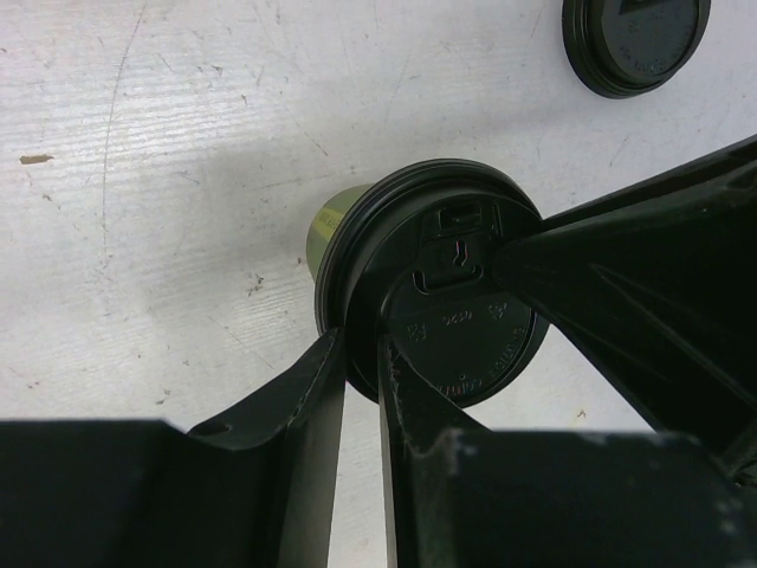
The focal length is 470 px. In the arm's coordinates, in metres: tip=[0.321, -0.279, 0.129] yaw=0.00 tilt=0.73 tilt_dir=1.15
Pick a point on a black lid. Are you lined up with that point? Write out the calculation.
Black lid: pixel (627, 46)
Where the gripper would land if it went straight down: (358, 340)
Error right in the image ~ 0.187 m
Error up in the image ~ 0.125 m
Image right, in the arm's axes = (cos(yaw), sin(yaw)) = (cos(0.00), sin(0.00)) = (1.000, 0.000)
Image up, in the arm's axes = (-sin(yaw), cos(yaw)) = (0.000, 1.000)
Move = error right * image right + error up * image up = 0.187 * (1.000, 0.000) + 0.125 * (0.000, 1.000) = (0.187, 0.125) m
Target = tip + move = (0.321, -0.279) + (0.187, 0.125) = (0.508, -0.154) m
Distance to move = sqrt(0.187**2 + 0.125**2) = 0.225 m
Lined up (within 0.02 m)? 0.225 >= 0.02, so no
